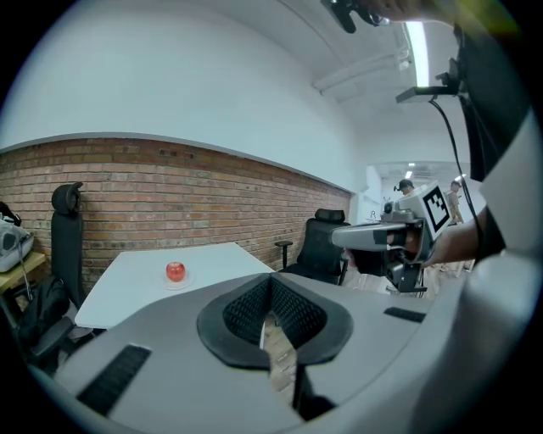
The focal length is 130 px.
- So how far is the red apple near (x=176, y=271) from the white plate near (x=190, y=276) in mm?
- around 92 mm
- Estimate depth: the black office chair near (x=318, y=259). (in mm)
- around 1260 mm
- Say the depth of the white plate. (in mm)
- around 478 mm
